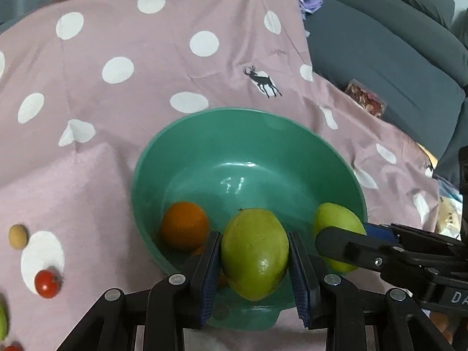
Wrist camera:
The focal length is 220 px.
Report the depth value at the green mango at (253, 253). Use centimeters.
9.3 centimeters
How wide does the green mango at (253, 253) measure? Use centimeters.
3.2 centimeters
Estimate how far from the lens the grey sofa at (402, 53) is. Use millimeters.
533 millimeters
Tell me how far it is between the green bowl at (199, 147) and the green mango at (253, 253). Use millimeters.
172 millimeters
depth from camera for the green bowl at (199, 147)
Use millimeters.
239 millimeters
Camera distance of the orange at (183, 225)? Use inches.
7.0 inches
